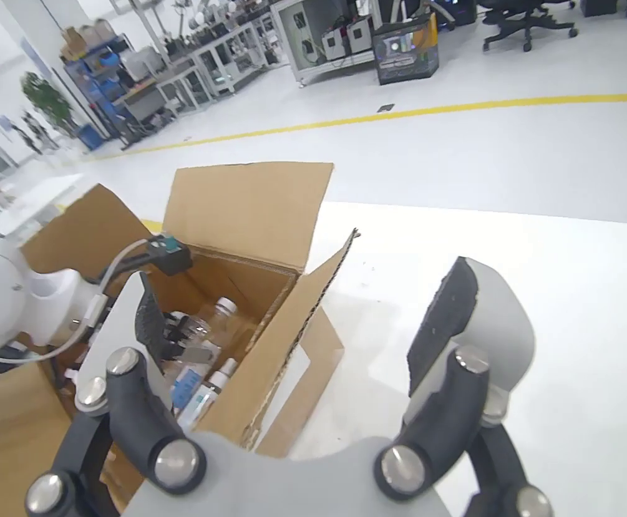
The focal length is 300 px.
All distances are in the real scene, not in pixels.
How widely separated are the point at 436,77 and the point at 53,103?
243.93 inches

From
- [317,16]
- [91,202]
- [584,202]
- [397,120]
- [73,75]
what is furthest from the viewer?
[73,75]

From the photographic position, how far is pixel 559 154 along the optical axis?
1383mm

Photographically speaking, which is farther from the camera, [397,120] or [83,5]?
[83,5]

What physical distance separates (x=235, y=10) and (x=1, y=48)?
14.888 ft

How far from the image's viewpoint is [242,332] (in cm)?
48.1

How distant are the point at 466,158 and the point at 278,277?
5.328 feet

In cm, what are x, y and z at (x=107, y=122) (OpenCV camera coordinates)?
(-357.3, -234.8, 490.4)

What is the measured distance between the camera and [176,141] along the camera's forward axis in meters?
3.811

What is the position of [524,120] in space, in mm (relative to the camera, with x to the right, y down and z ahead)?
(1166, -760, 1649)

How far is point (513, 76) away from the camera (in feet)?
6.658

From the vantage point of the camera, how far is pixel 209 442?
0.204ft

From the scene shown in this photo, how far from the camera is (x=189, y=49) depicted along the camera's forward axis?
14.256ft

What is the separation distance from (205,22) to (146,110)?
1579mm

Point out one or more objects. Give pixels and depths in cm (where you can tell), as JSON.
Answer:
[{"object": "small blue-labelled bottle", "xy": [201, 390]}, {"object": "box", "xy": [246, 213], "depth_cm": 36.8}]

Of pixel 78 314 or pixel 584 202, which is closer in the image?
pixel 78 314

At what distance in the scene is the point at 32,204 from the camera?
1740 millimetres

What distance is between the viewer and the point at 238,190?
38.6 centimetres
